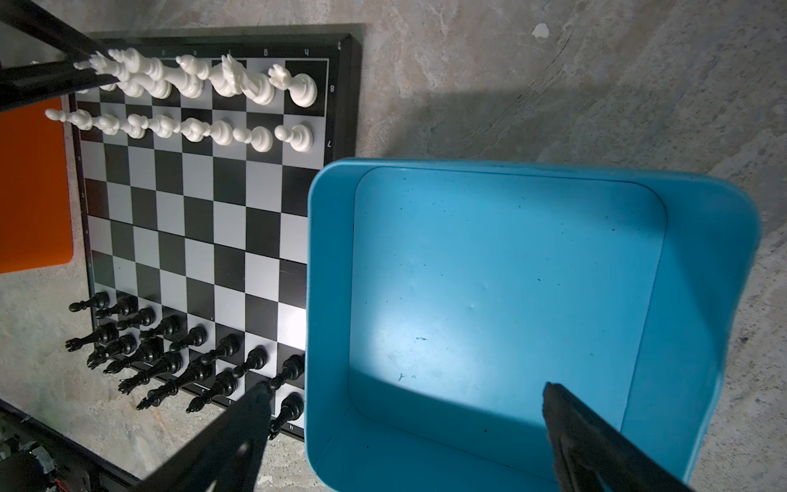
Query: How far in the gripper's pointing direction does the blue tray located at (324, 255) lie beyond the fingertips? (in mm)
Result: Roughly 82 mm
Query: Should the hand be moved left or right to match up with the blue tray?
Result: Left
Query: how far r the fingers from the board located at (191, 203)
(in mm)
Result: Roughly 229 mm
